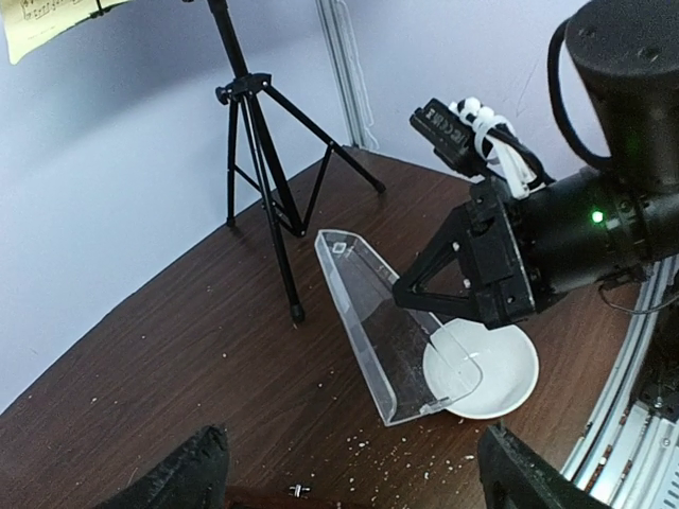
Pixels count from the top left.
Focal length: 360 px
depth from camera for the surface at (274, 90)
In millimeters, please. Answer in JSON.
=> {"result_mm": 442}
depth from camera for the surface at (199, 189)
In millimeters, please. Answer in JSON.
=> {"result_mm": 649}
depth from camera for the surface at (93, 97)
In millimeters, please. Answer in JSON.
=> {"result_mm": 441}
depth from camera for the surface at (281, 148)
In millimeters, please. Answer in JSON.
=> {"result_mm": 737}
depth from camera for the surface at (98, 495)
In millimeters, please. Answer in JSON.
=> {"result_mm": 326}
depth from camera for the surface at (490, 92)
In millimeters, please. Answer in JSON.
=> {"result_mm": 544}
